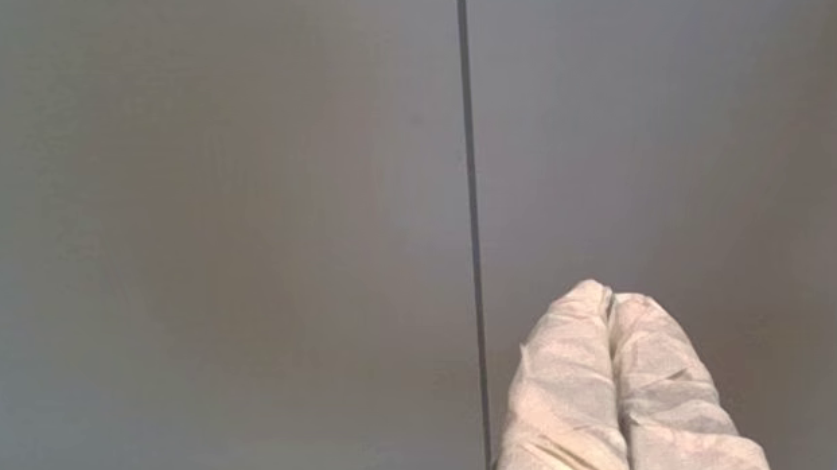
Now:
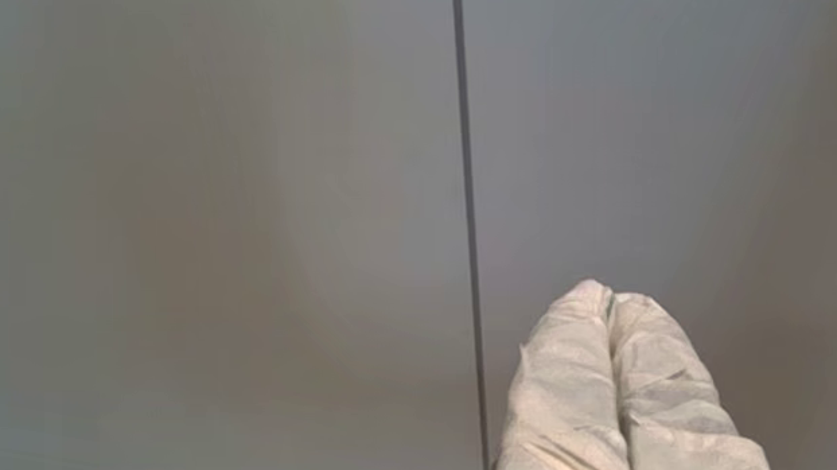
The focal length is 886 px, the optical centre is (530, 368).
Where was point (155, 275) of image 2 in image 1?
[169, 243]
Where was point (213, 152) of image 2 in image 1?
[225, 123]
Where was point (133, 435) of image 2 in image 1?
[147, 401]
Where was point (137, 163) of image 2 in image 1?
[153, 133]
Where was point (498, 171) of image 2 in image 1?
[496, 141]
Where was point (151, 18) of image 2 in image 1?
out of view
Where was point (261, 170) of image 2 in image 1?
[271, 140]
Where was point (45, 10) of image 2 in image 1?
out of view
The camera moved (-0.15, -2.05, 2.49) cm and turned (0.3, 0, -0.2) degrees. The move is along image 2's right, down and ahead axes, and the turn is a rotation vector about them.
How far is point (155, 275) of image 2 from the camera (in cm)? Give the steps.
In image 1: (169, 243)
Lens distortion: small
Corrected for the turn = (169, 243) rotated by (-0.3, 0, 0.2) degrees = (170, 246)
Parallax in y = 246 − 275 = -29 px
Pixels from centre = 246 − 368 = -122 px
Depth = (focal length × move down − pixels from centre × move ahead) ÷ parallax = (886 × (-2.05) − (-122) × 2.49) ÷ (-29) = (-1816.3 − (-303.78)) ÷ (-29) = -1512.52 ÷ (-29) = 52.2 cm
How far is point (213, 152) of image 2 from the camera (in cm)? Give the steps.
In image 1: (225, 123)
Lens distortion: small
Corrected for the turn = (225, 123) rotated by (-0.3, 0, 0.2) degrees = (226, 127)
Parallax in y = 127 − 152 = -25 px
Pixels from centre = 127 − 368 = -241 px
Depth = (focal length × move down − pixels from centre × move ahead) ÷ parallax = (886 × (-2.05) − (-241) × 2.49) ÷ (-25) = (-1816.3 − (-600.09)) ÷ (-25) = -1216.21 ÷ (-25) = 48.6 cm
